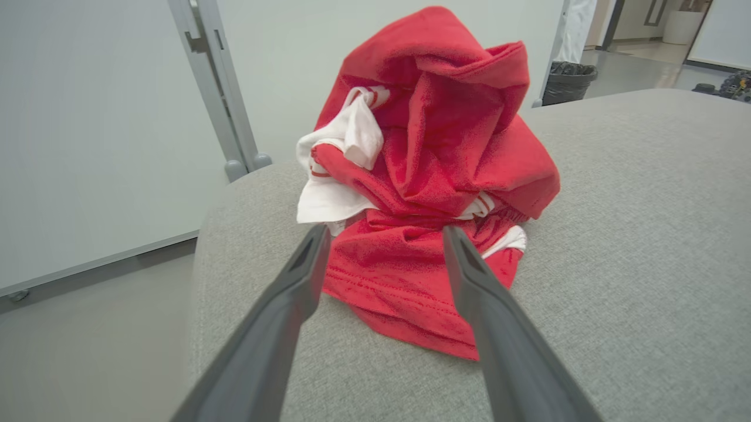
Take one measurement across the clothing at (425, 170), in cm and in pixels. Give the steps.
True span ≈ 16.4 cm
Endpoints: (356, 314), (486, 48)
Apparent span = √((486 − 356)² + (314 − 48)²) = 296 px
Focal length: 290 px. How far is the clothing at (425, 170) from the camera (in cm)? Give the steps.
Depth = focal length × true span ÷ apparent span = 290 × 16.4 ÷ 296 = 16.1 cm
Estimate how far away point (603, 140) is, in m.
0.364
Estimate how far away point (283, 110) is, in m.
0.659
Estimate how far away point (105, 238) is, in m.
0.630
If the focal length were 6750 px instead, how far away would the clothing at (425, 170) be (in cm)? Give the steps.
Depth = focal length × true span ÷ apparent span = 6750 × 16.4 ÷ 296 = 374.0 cm
